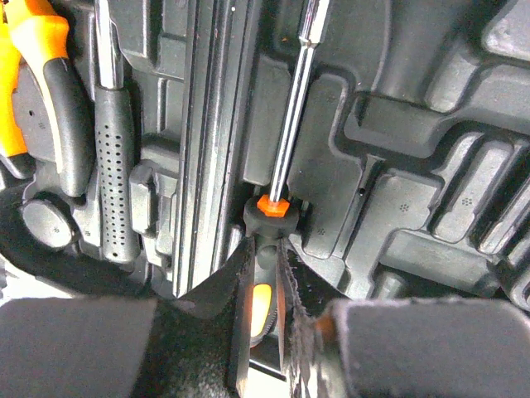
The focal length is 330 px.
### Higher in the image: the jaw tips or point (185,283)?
the jaw tips

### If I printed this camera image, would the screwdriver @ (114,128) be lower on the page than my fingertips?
no

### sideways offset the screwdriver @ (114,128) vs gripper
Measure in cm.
6.3 cm left

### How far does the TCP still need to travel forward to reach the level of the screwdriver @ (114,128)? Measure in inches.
1.1 in

